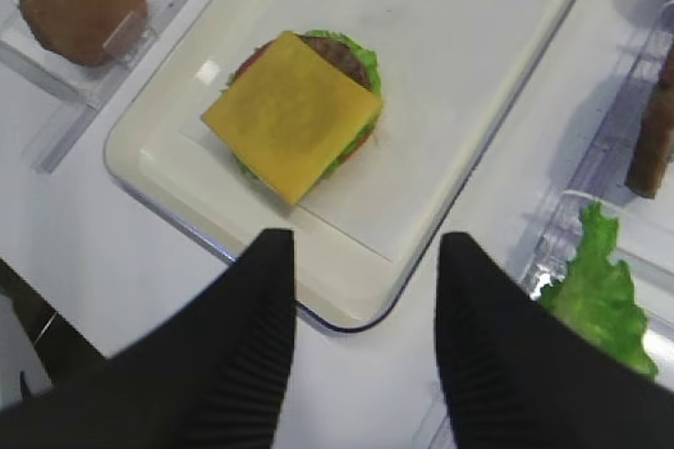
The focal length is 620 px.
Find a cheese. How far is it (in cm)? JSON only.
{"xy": [292, 111], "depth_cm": 38.4}
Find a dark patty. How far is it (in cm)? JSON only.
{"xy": [333, 50], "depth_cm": 40.3}
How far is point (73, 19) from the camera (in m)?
0.47
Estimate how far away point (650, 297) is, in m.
0.32
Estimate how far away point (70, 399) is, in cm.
6.2
